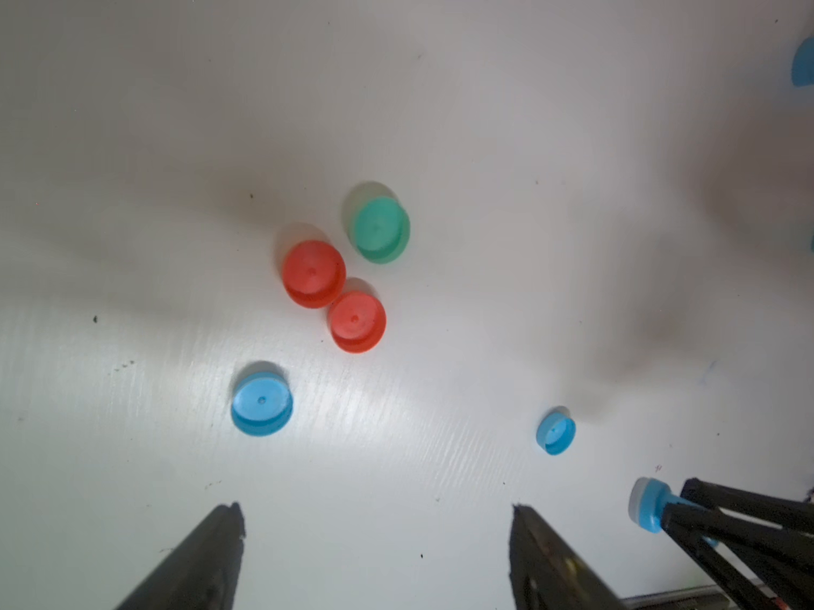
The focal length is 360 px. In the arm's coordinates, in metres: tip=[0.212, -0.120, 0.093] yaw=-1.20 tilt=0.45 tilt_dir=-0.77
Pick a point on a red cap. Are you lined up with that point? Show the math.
Red cap: at (356, 322)
Going straight down, the gripper lands at: (302, 389)
Error right in the picture ≈ 0.026 m
Error up in the picture ≈ 0.028 m
Picture right, in the arm's axes = (cos(yaw), sin(yaw)) = (cos(-1.20), sin(-1.20)) = (0.362, -0.932)
Picture up, in the arm's axes = (-sin(yaw), cos(yaw)) = (0.932, 0.362)
Move = error right · picture right + error up · picture up = 0.026 · (0.362, -0.932) + 0.028 · (0.932, 0.362) = (0.036, -0.014) m
Goal = tip + move = (0.212, -0.120) + (0.036, -0.014) = (0.248, -0.134) m
Length of the move = √(0.036² + (-0.014)²) = 0.039 m
Lined up (within 0.02 m)? 0.039 ≥ 0.02, so no
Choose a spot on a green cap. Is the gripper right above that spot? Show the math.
Green cap: at (379, 229)
Going straight down, the gripper lands at: (302, 389)
Error right in the picture ≈ 0.037 m
Error up in the picture ≈ 0.067 m
Picture right, in the arm's axes = (cos(yaw), sin(yaw)) = (cos(-1.20), sin(-1.20)) = (0.362, -0.932)
Picture up, in the arm's axes = (-sin(yaw), cos(yaw)) = (0.932, 0.362)
Move = error right · picture right + error up · picture up = 0.037 · (0.362, -0.932) + 0.067 · (0.932, 0.362) = (0.076, -0.010) m
Goal = tip + move = (0.212, -0.120) + (0.076, -0.010) = (0.288, -0.130) m
Length of the move = √(0.076² + (-0.010)²) = 0.077 m
Lined up (within 0.02 m)? 0.077 ≥ 0.02, so no
